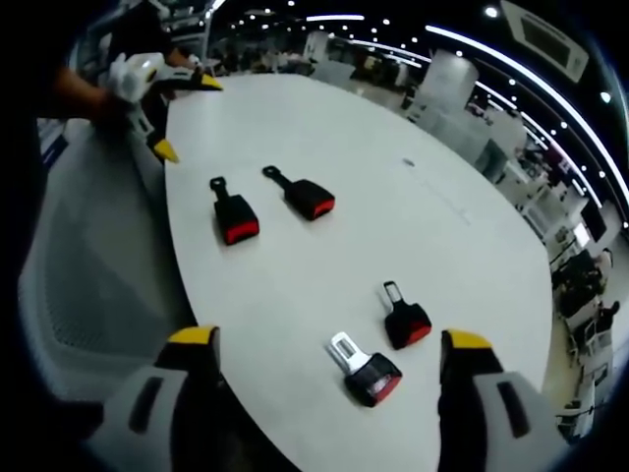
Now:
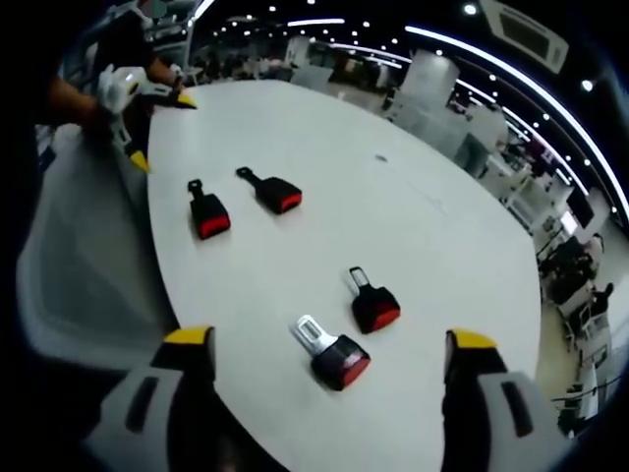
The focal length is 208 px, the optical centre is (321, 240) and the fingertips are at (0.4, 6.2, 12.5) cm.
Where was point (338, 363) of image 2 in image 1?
[372, 381]
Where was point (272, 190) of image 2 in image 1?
[303, 193]
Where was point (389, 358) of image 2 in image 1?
[419, 373]
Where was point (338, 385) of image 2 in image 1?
[370, 402]
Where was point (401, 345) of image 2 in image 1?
[429, 360]
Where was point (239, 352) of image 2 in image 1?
[267, 365]
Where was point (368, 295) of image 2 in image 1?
[401, 311]
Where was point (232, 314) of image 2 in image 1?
[261, 327]
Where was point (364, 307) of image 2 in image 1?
[397, 324]
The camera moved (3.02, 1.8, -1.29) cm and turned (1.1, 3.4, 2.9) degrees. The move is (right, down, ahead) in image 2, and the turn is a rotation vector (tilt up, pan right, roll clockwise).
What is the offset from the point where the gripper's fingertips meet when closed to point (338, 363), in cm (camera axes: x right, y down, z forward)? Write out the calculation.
Same point in image 1: (372, 381)
Lens distortion: too large to triangulate
Depth by eye ≈ 17.6 cm
Right of the camera ≈ 1.7 cm
Down from the camera ≈ 11.9 cm
From the fingertips = (right, down, depth) - fingertips = (1.7, 11.9, 17.6) - (0.4, 6.2, 12.5) = (1.3, 5.7, 5.1) cm
If I closed now, would that point be between the fingertips? no
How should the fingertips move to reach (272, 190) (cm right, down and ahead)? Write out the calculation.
Same point in image 1: (303, 193)
Lens distortion: too large to triangulate
Depth by eye ≈ 31.7 cm
Right of the camera ≈ -7.7 cm
Down from the camera ≈ -8.0 cm
From the fingertips = (right, down, depth) - fingertips = (-7.7, -8.0, 31.7) - (0.4, 6.2, 12.5) = (-8.1, -14.2, 19.2) cm
If I closed now, would that point be between the fingertips? no
